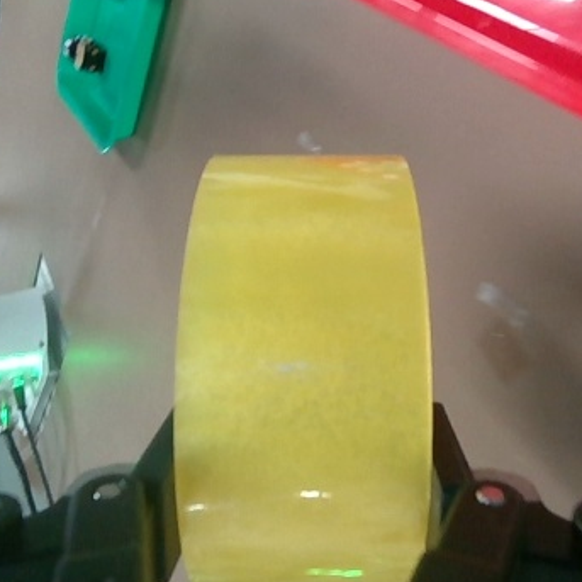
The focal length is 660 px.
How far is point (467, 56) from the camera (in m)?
0.387
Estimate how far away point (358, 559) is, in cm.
13.0
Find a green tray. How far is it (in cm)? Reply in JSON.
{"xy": [123, 21], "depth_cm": 79.2}
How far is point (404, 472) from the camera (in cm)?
12.5
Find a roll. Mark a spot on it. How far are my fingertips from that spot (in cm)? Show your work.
Where the fingertips would meet: pixel (315, 437), depth ≈ 16.4 cm
Roll: pixel (304, 462), depth ≈ 12.5 cm
Forward = object depth − fingertip depth = 12.5 − 16.4 = -3.9 cm
Right of the fingertips ≈ 0.0 cm
Down from the fingertips ≈ -0.9 cm
Straight-line distance = √(forward² + right² + down²) = √((-3.9)² + 0.0² + (-0.9)²) = 4.0 cm
